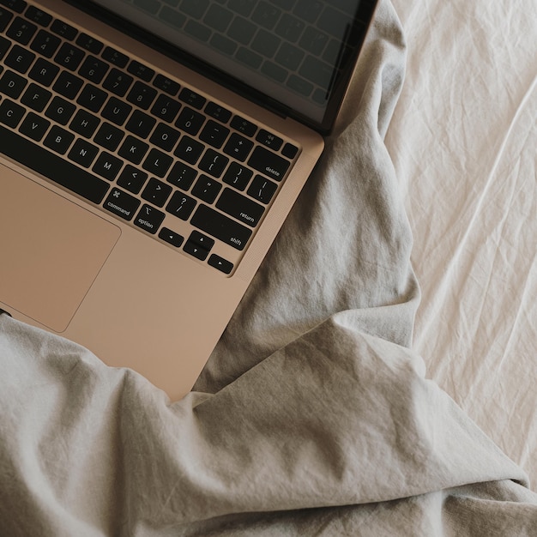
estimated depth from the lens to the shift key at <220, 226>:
73.7 cm.
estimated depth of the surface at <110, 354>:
71.9 cm.
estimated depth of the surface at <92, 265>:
72.7 cm.
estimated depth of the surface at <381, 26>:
80.6 cm.
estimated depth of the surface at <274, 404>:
70.4 cm.
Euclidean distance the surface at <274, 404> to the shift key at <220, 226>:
12.6 cm.
